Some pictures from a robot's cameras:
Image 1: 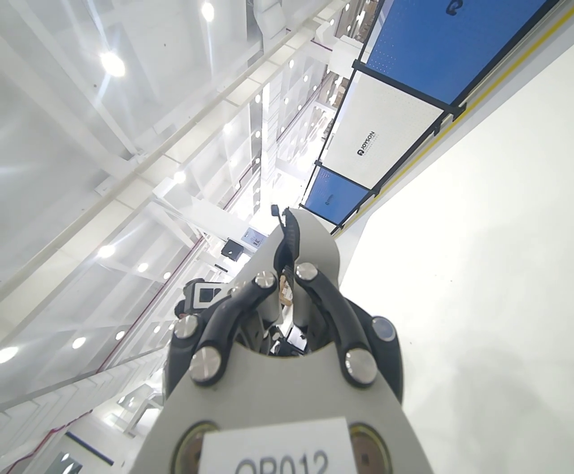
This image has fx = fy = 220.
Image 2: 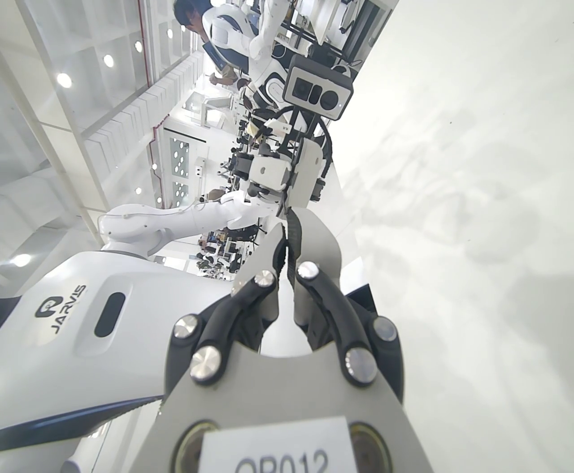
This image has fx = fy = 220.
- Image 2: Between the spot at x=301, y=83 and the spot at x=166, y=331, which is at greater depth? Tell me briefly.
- It would be the spot at x=166, y=331.
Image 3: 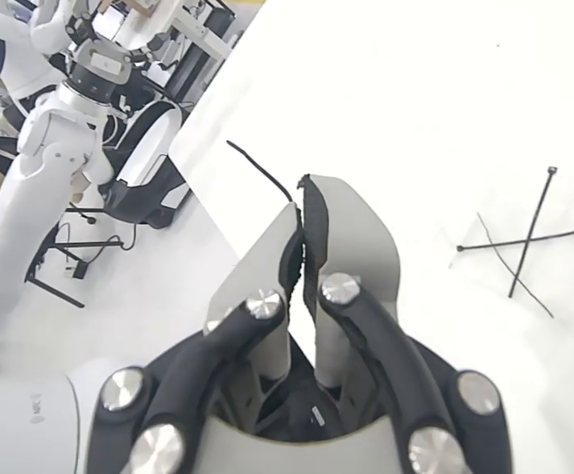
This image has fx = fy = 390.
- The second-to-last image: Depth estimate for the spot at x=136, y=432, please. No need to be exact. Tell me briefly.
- 11 feet from the camera.
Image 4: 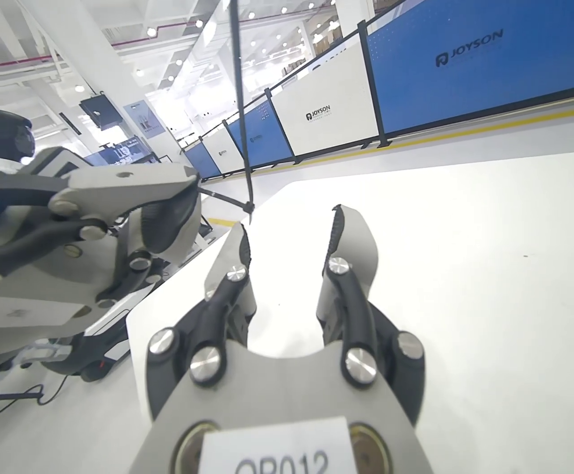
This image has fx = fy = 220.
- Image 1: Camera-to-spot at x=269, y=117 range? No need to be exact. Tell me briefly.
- About 18 feet from the camera.
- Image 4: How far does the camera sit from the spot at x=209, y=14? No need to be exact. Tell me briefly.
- Somewhere near 14 feet.
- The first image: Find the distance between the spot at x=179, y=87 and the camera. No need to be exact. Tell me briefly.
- 12 feet, roughly.
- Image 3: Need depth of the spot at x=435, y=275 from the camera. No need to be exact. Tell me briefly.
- It's 1 foot away.
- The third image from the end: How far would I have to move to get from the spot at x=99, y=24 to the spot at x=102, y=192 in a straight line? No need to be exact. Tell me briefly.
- My estimate is 9 feet.
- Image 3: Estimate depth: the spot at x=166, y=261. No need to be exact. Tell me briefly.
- It's roughly 7 feet from the lens.
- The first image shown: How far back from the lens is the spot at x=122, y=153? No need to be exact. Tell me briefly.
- The spot at x=122, y=153 sits about 11 feet away.
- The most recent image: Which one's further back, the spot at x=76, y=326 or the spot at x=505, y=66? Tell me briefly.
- The spot at x=505, y=66 sits farther back.
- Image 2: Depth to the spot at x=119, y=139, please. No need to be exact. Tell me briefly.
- The camera is 13 feet from the spot at x=119, y=139.
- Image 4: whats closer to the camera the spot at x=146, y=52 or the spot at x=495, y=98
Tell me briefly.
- The closer one is the spot at x=495, y=98.
